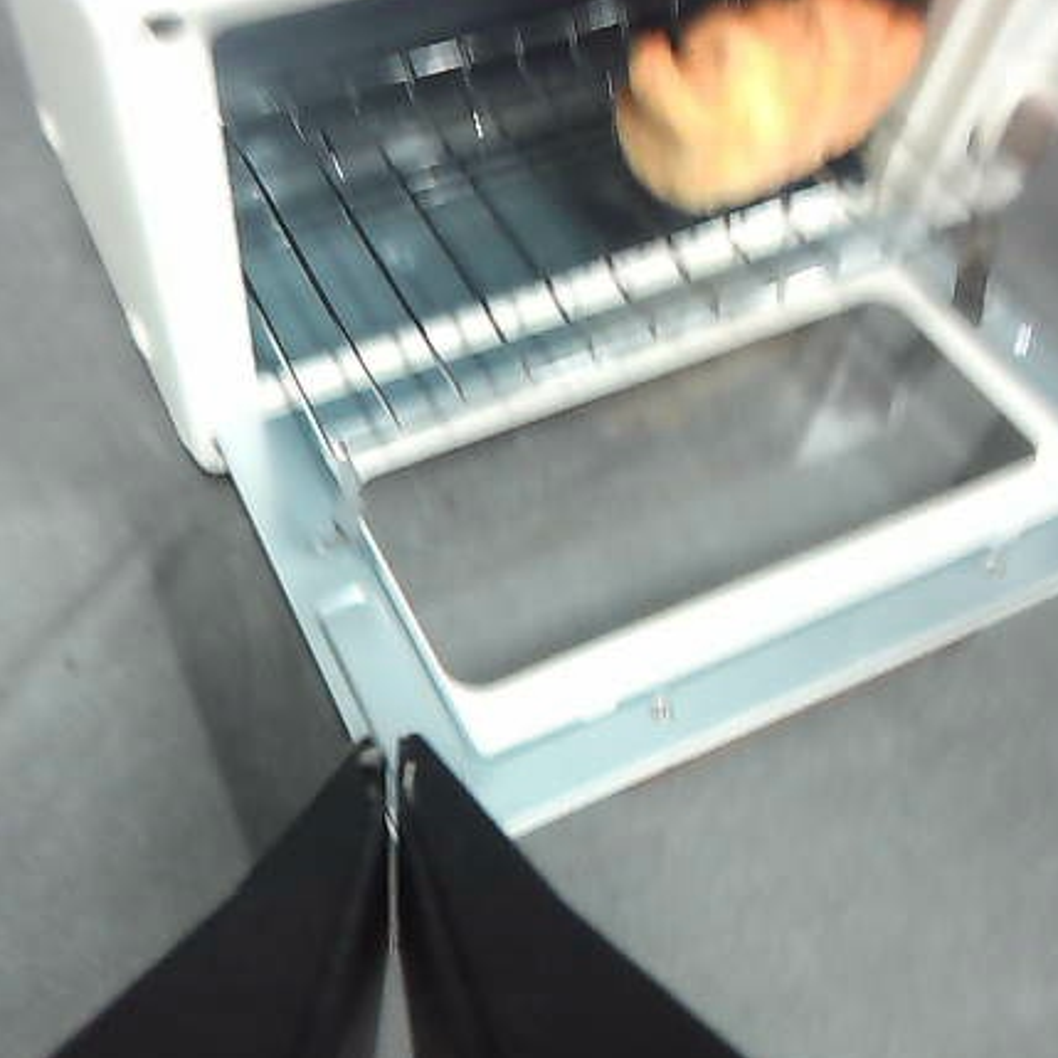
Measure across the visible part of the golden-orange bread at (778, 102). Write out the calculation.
Physical size ≈ 6.2 cm
Endpoints: (741, 5), (805, 173)
Size in the image = √((805 - 741)² + (173 - 5)²) = 180 px
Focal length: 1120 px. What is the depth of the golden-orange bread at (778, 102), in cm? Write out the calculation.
Distance from the camera = focal length × physical size / size in the image = 1120 × 6.2 / 180 = 38.6 cm
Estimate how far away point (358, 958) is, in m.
0.089
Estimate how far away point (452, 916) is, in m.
0.083
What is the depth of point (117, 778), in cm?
35.1
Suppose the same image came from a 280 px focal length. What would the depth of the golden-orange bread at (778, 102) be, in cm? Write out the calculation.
Distance from the camera = focal length × physical size / size in the image = 280 × 6.2 / 180 = 9.6 cm
